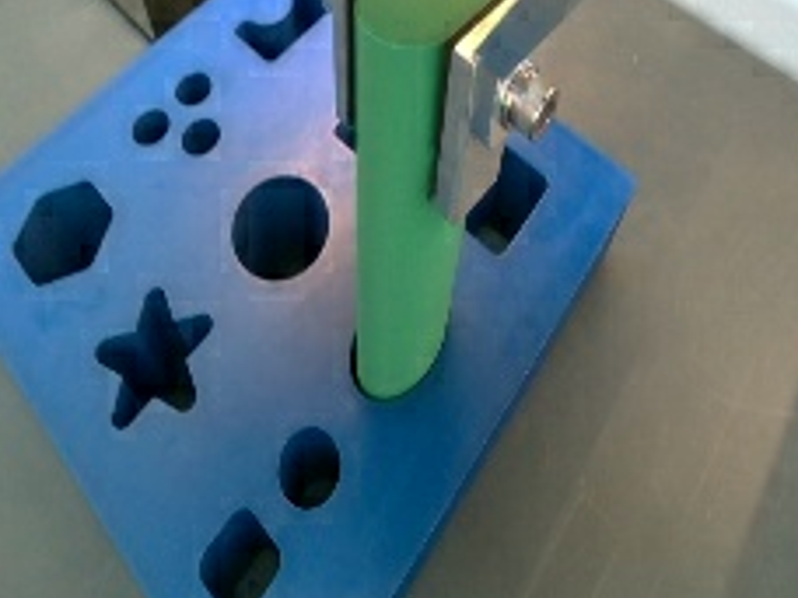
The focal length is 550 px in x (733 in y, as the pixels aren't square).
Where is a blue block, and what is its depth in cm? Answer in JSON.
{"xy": [204, 400], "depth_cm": 20.9}
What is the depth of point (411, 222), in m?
0.153
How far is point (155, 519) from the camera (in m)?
0.190
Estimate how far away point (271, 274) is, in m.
0.285
